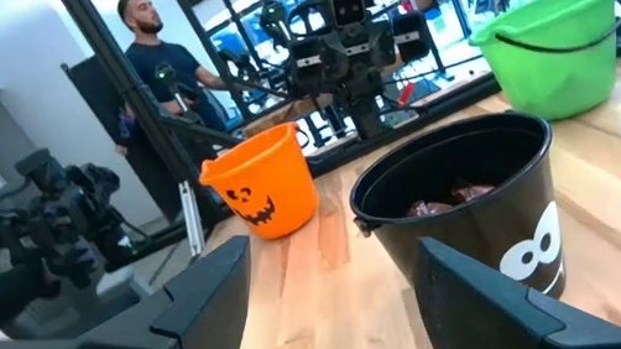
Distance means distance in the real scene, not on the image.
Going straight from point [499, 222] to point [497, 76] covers 0.377 meters.
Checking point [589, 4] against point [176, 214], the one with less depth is point [589, 4].
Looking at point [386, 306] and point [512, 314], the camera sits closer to point [512, 314].
